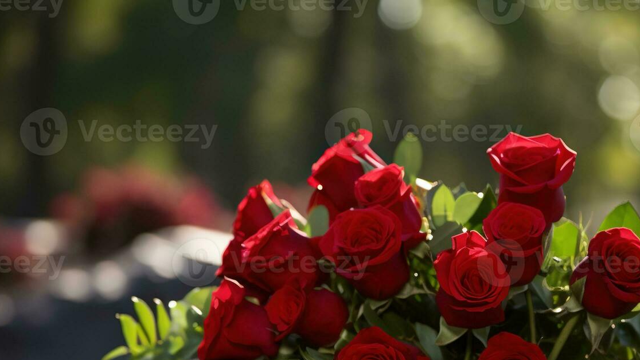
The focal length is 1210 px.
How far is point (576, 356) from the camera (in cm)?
88.1
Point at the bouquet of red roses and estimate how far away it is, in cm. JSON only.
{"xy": [449, 297], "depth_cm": 83.2}
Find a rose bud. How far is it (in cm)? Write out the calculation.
Location: (471, 283)
Edges: (465, 233), (476, 328)
Size in pixels = sqrt((476 - 465)**2 + (328 - 233)**2) = 96 px
Actual size ~ 6.4 cm
Depth = focal length * actual size / size in pixels = 1210 * 6.4 / 96 = 80.7 cm
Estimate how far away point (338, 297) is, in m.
0.896
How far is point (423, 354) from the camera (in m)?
0.879
